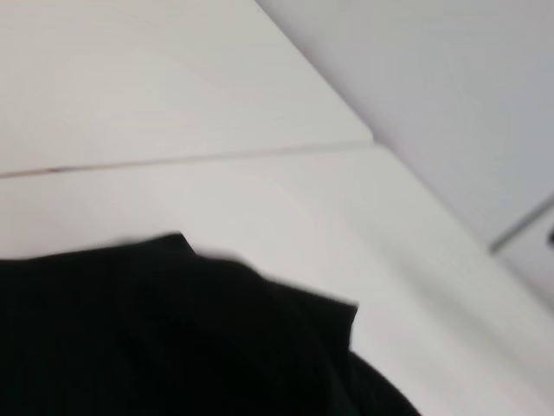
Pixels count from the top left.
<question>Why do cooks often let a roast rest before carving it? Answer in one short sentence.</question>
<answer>Resting helps the meat keep its juices when it is cut.</answer>
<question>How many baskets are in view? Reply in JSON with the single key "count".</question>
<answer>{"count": 0}</answer>
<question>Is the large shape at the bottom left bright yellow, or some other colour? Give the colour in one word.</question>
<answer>Black</answer>
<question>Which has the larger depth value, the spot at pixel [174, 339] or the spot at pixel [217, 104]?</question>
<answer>The spot at pixel [217, 104], by depth.</answer>
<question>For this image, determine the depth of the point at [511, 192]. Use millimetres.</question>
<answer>Looks like 582 millimeters.</answer>
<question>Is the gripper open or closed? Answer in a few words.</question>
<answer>Can't tell from this photo</answer>
